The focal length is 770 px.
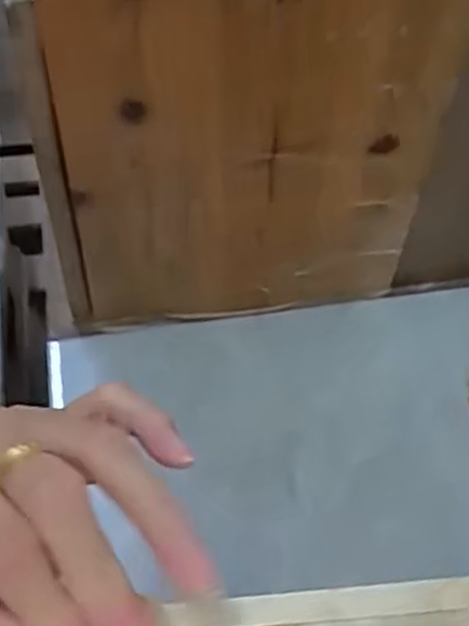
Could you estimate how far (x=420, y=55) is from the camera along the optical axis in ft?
1.738

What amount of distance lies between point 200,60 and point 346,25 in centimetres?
9.5

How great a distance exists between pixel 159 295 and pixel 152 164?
155 mm

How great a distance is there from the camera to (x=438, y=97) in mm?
566

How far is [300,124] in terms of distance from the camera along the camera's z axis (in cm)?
56.1

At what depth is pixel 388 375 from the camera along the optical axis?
713 millimetres

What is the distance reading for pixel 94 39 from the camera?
45.9 cm

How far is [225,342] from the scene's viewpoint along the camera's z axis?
0.723m

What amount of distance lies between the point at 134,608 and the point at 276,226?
46.3cm

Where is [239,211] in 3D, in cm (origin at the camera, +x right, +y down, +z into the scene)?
(0.2, -8.3, 62.5)

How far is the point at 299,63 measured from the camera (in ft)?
1.683

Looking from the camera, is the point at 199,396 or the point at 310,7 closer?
the point at 310,7

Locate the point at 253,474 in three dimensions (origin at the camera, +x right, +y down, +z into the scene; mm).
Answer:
(13, 138, 681)

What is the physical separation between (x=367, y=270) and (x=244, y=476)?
22.2 cm

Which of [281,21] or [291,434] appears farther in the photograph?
[291,434]

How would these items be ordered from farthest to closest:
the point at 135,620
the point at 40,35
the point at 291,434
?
1. the point at 291,434
2. the point at 40,35
3. the point at 135,620

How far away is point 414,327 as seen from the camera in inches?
29.03

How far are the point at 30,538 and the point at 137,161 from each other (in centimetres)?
39.4

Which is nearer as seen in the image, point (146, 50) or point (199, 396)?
point (146, 50)

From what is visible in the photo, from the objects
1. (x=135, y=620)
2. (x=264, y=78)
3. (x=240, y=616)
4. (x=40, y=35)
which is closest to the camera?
(x=135, y=620)

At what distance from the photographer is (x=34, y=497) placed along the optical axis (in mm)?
221

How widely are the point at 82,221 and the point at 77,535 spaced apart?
1.392ft

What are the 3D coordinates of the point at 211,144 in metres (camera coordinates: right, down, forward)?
(-0.018, -0.125, 0.561)
